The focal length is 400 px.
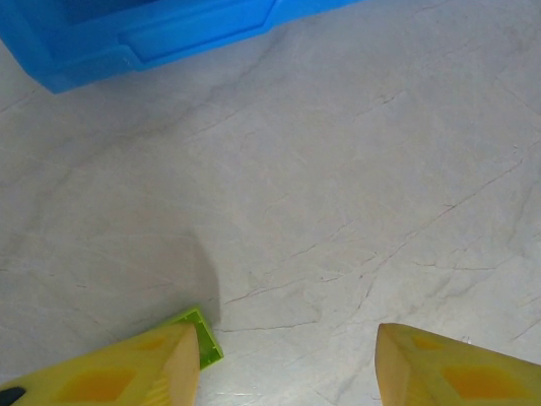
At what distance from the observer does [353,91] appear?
242 millimetres

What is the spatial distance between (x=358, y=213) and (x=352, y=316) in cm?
6.2

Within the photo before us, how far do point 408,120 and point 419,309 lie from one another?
12.0 cm

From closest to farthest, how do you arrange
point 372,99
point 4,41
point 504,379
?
point 504,379 < point 4,41 < point 372,99

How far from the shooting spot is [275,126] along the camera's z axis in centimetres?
23.4

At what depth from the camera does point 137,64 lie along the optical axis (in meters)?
0.19

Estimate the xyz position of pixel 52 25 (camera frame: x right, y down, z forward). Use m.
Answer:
(-0.088, -0.071, 0.160)

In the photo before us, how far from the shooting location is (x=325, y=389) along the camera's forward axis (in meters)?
0.24

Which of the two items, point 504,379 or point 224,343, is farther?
point 224,343

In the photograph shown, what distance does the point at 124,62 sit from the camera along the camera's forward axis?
18.5 cm

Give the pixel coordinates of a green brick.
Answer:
[201, 337]

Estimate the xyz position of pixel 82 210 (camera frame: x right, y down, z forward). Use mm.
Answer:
(-101, 4, 216)

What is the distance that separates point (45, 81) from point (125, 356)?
0.14 meters

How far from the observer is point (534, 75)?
26.4cm

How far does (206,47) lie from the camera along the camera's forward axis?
0.675 feet

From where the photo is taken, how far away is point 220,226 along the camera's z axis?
0.23 meters

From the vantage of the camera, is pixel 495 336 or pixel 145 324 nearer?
pixel 145 324

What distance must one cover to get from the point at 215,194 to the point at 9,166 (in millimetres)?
108
